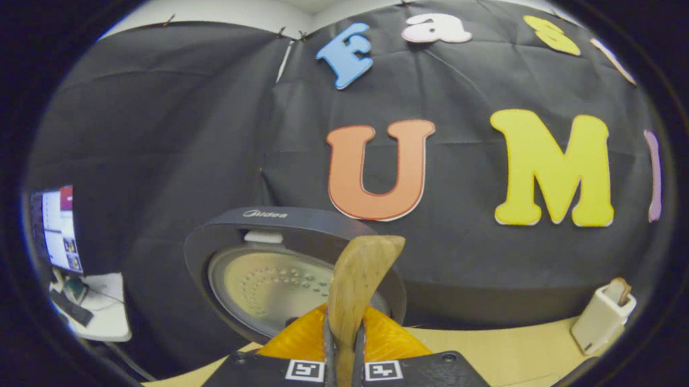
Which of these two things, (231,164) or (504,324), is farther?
(231,164)

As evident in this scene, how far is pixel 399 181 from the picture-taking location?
58.5 centimetres

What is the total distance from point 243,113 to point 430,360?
0.993 metres

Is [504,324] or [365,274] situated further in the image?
[504,324]

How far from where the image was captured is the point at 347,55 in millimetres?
750

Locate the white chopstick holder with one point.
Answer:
[603,317]

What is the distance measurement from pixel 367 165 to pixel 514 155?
0.407m

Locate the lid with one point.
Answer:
[270, 283]

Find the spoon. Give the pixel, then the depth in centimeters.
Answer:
(359, 276), 9.4 centimeters

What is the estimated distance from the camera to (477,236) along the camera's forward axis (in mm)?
456

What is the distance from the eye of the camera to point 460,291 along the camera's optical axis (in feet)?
1.502

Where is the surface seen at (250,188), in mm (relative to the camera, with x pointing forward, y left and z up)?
(831, 369, 31)

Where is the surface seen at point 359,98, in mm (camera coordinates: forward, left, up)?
(697, -50, 368)

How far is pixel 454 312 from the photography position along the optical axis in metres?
0.461

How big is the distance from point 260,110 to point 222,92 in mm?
208

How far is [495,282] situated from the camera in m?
0.409

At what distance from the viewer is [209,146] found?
2.298 feet

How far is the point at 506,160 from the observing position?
0.432 meters

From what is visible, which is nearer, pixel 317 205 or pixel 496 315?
pixel 496 315

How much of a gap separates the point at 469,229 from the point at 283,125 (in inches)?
30.38
